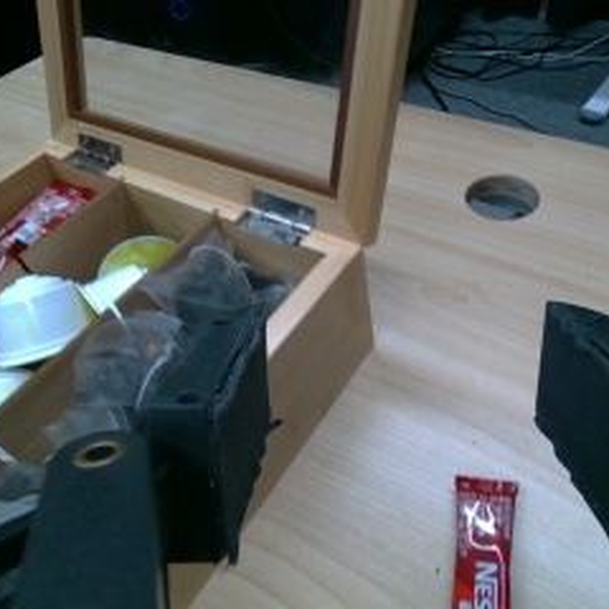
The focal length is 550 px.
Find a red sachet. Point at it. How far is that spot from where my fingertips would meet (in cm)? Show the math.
Where the fingertips would meet: pixel (403, 336), depth ≈ 11.2 cm
Red sachet: pixel (485, 498), depth ≈ 23.5 cm
Forward = object depth − fingertip depth = 23.5 − 11.2 = 12.3 cm
Right of the fingertips ≈ 4.5 cm
Down from the fingertips ≈ 7.6 cm
Total distance = √(forward² + right² + down²) = √(12.3² + 4.5² + 7.6²) = 15.1 cm
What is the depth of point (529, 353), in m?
0.292
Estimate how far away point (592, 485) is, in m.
0.083
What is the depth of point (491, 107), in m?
1.657
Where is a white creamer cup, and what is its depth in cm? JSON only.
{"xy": [41, 313], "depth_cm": 24.7}
